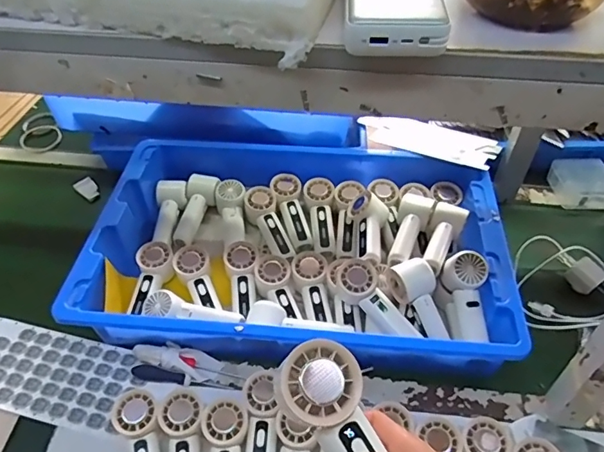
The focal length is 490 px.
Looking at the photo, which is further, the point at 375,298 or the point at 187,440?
the point at 375,298

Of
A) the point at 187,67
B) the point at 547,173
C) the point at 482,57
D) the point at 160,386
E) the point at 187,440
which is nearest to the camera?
the point at 482,57

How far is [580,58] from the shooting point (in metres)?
0.35

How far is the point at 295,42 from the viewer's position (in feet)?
1.17

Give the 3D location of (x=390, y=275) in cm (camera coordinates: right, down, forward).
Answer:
(13.3, 7.4, 73.9)

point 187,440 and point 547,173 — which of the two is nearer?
point 187,440

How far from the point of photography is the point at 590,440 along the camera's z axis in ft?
2.16

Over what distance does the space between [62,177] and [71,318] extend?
48.7cm

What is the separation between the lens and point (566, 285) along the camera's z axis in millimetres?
850

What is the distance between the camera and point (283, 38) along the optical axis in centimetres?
35.7

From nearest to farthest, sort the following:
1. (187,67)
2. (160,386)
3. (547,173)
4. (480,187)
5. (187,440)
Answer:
(187,67) < (187,440) < (160,386) < (480,187) < (547,173)

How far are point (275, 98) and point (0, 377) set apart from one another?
0.63 metres

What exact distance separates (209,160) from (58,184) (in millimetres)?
339

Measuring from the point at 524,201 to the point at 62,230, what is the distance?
920 mm

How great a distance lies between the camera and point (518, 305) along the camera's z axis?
0.68 meters

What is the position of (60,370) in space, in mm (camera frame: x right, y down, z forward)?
(-362, 217, 741)

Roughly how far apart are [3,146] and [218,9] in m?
1.07

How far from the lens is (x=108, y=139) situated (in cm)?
106.1

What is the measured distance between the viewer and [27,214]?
100.9 cm

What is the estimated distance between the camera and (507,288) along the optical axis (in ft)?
2.31

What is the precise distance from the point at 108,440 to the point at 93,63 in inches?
19.48

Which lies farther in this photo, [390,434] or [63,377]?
[63,377]

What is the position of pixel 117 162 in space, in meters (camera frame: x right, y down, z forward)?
(-0.400, -0.137, 1.068)
